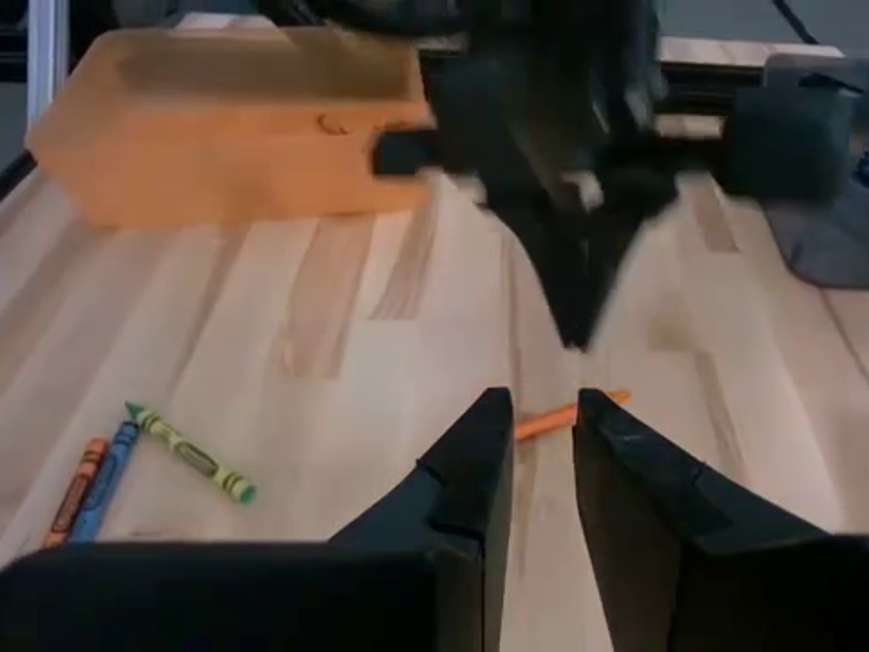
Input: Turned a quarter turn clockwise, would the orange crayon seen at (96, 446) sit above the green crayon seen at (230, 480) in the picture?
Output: Yes
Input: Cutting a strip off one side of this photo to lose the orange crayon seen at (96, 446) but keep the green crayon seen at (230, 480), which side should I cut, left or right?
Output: Left
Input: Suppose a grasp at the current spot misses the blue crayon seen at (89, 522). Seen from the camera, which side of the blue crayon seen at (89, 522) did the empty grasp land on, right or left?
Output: Right
